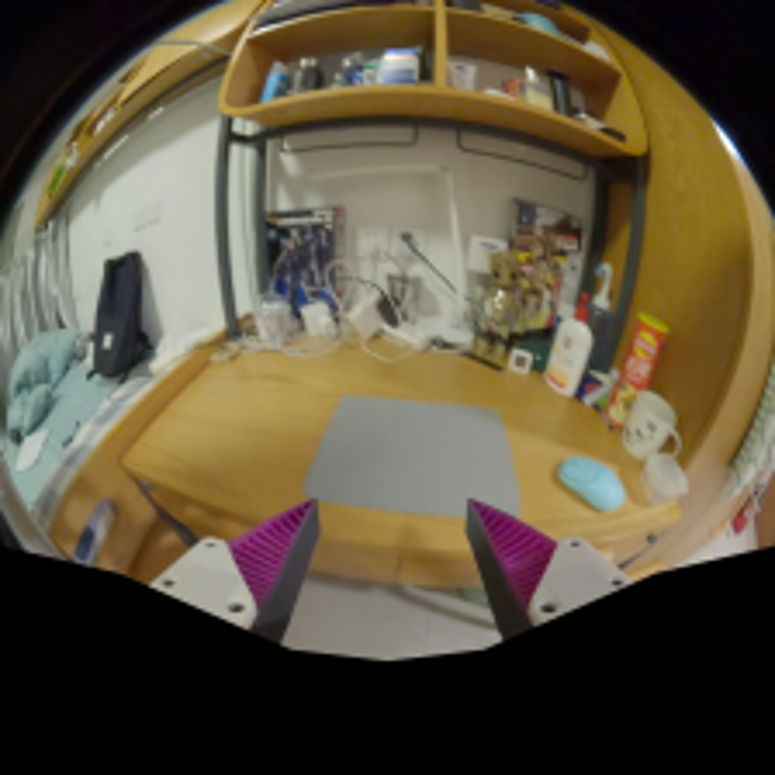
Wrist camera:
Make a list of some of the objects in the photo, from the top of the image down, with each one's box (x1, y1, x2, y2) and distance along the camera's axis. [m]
gold robot figurine: [474, 253, 519, 367]; 0.629 m
white power adapter: [346, 291, 384, 339]; 0.656 m
white lotion bottle: [543, 294, 595, 398]; 0.476 m
clear plastic cup: [256, 294, 291, 349]; 0.626 m
white power adapter: [301, 301, 336, 336]; 0.684 m
gray mat: [304, 398, 519, 519]; 0.393 m
blue computer mouse: [557, 457, 626, 512]; 0.320 m

